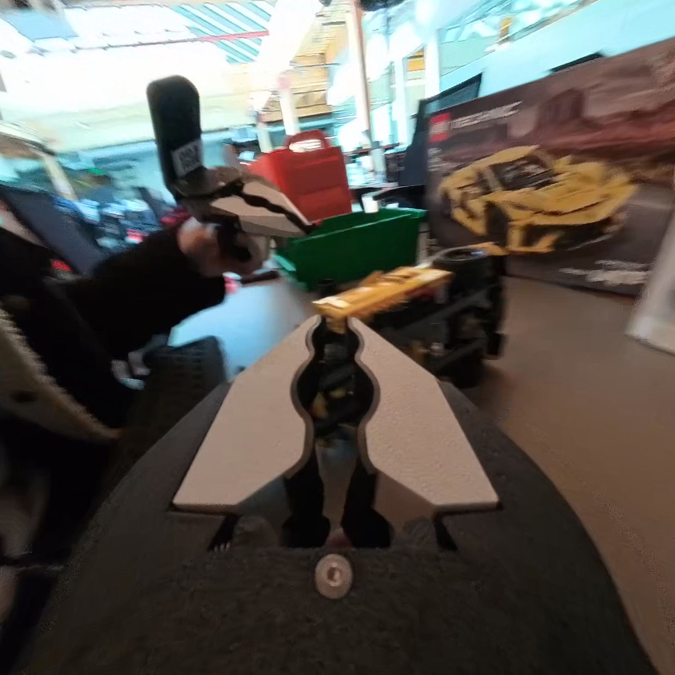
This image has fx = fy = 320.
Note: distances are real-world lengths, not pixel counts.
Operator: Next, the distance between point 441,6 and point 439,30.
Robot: 32.4 cm
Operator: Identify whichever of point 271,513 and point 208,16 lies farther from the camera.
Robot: Point 208,16
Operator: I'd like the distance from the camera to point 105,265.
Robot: 39.6 cm
